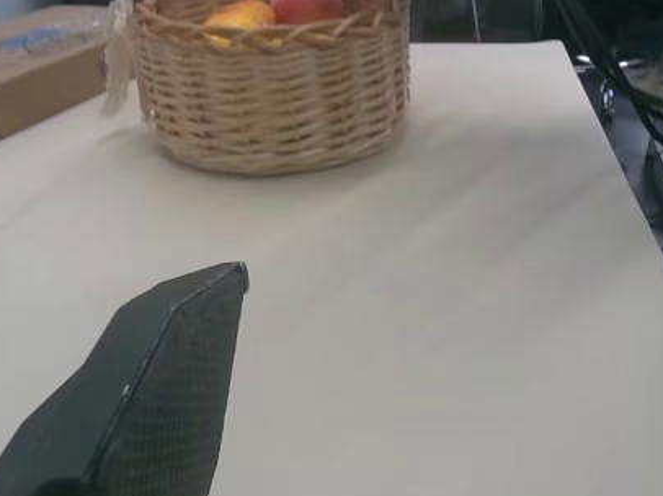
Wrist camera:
Operator: The spot at <498, 217> is how far from the camera?
Robot: Maybe 38.5 centimetres.
Operator: How far is the spot at <456, 131> from where the picture was taken?
Robot: 49.9 centimetres or so.
Operator: The spot at <281, 173> is how far from the camera?
Robot: About 44.4 centimetres.
Operator: How much distance separates the camera from the spot at <18, 123>?
Robot: Close to 54.4 centimetres.
Operator: How far from the camera would you say the spot at <600, 191> is?
Robot: Maybe 40.7 centimetres.
